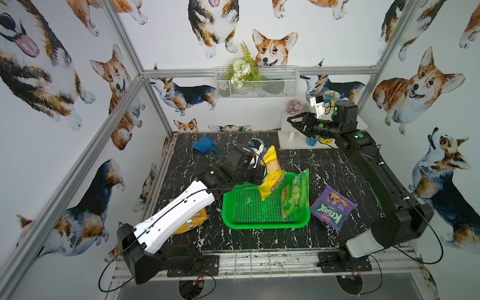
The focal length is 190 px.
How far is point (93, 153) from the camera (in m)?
0.619
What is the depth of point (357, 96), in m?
1.099
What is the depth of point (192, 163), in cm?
108.9
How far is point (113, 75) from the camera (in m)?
0.765
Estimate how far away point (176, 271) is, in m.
0.739
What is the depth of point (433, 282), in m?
0.700
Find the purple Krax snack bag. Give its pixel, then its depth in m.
(333, 208), 0.872 m
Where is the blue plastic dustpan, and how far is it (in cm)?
(206, 143), 119.7 cm
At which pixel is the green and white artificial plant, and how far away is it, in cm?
(243, 69), 79.2 cm
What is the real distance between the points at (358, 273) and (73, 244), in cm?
99.8
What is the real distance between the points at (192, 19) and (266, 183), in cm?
74.6
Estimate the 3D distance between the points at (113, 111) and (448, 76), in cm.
123.5
